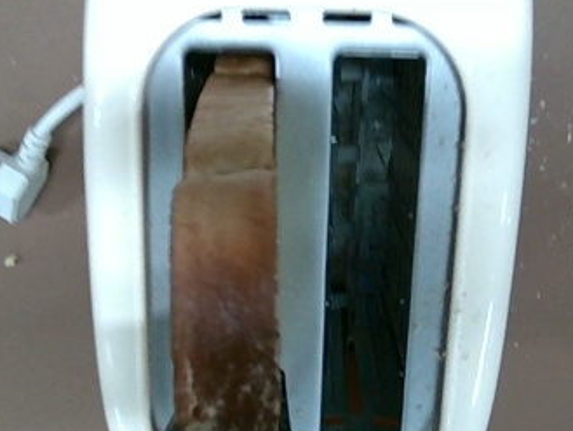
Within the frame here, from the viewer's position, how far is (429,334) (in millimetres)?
206

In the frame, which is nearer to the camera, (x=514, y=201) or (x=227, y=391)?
(x=227, y=391)

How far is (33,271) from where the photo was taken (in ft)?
1.240

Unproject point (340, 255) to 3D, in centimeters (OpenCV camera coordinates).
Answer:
(1.7, 1.2, 21.7)

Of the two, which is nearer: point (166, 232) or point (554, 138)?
point (166, 232)

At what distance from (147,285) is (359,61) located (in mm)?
91

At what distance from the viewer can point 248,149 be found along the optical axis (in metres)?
0.146

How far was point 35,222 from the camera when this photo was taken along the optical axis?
1.210 ft

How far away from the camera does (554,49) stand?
33.2cm

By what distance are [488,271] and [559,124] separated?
0.179 meters

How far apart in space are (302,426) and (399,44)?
0.121 meters

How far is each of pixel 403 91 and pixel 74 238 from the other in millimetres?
236

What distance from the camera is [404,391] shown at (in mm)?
215

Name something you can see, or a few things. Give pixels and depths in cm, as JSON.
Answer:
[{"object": "toaster", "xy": [134, 75], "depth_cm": 18.3}]

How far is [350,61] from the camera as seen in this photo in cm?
19.2

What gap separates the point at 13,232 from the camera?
37.1cm

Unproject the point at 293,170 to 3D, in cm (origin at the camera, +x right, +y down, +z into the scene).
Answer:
(0.2, -1.3, 19.2)

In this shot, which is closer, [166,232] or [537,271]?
[166,232]
